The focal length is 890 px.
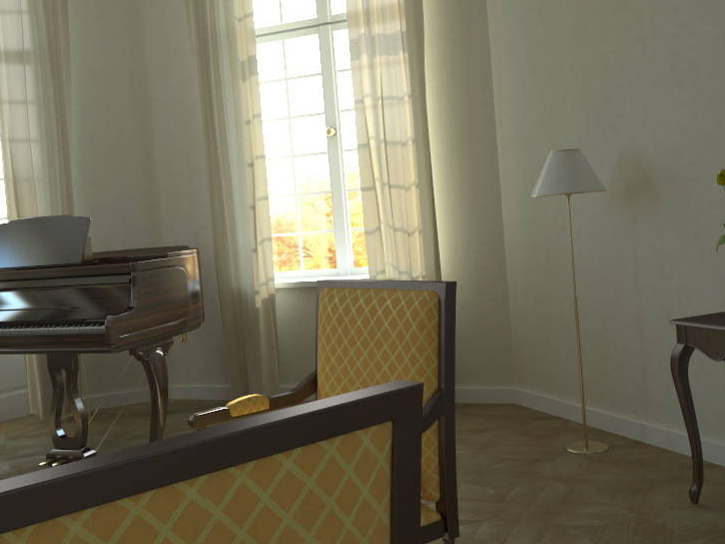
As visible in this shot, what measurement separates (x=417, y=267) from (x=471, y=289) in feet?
1.30

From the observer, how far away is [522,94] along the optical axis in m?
5.45

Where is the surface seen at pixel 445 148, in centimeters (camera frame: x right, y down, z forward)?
(54, -81, 587)

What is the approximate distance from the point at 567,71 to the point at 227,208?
8.41 feet

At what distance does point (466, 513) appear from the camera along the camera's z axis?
152 inches

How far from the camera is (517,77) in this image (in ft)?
18.0

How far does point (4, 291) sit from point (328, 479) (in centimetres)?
418

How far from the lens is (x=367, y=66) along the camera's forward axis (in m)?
5.90

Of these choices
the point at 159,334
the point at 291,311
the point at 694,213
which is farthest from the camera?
the point at 291,311

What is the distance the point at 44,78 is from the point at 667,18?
4.20m

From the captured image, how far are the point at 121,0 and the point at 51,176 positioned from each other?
1.47 m

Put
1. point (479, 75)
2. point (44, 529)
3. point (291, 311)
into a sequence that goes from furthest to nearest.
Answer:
1. point (291, 311)
2. point (479, 75)
3. point (44, 529)

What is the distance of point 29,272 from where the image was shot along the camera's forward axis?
4.75 metres

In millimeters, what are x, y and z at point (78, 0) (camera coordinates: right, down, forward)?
(-2119, -2027, 6455)

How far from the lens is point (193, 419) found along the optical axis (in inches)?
115

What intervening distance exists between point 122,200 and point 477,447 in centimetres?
335

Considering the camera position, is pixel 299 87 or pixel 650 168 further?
pixel 299 87

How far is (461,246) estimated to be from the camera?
5.90 m

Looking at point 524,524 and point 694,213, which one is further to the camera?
point 694,213

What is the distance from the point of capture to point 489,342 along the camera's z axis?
19.3 feet

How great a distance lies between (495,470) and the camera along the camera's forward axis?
4.45 m

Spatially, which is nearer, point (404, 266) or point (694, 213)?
point (694, 213)

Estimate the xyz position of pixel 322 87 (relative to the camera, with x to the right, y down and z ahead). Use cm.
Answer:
(-29, -135, 646)
